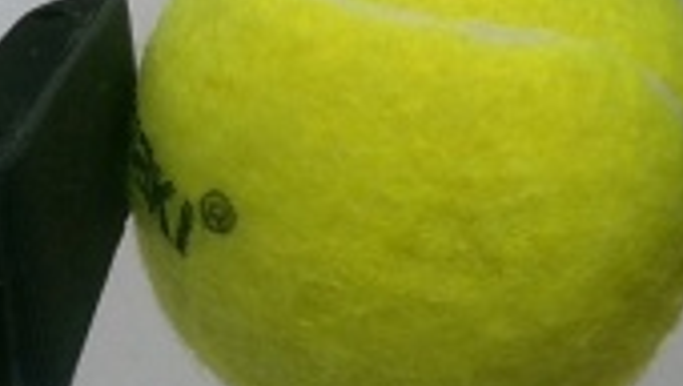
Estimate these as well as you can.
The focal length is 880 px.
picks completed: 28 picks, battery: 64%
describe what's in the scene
A bright yellow-green fuzzy tennis ball fills most of the frame, with dark printed lettering and a pale curved seam. A dark gripper finger sits against it on one side, and the background is plain grey.
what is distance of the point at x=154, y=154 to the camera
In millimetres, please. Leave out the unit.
78
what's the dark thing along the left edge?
A gripper finger
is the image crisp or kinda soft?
Soft and slightly blurry
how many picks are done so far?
28 picks
